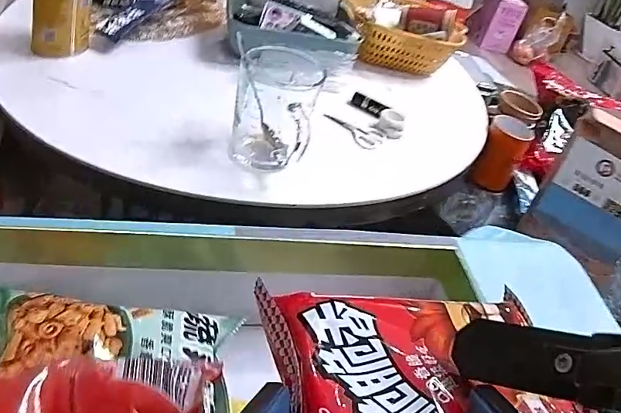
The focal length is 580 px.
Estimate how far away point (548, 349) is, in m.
0.12
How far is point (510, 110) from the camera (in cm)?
87.8
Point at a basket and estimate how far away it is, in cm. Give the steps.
Position in the image: (391, 49)
Opposite edges: (352, 21), (462, 47)
Size in the image = √((462 − 352)² + (47 − 21)²) = 113 px
Actual size ≈ 16.8 cm
Depth = focal length × actual size / size in the image = 580 × 16.8 / 113 = 86.2 cm
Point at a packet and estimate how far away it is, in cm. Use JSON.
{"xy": [30, 328], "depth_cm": 22.2}
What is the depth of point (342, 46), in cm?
73.5
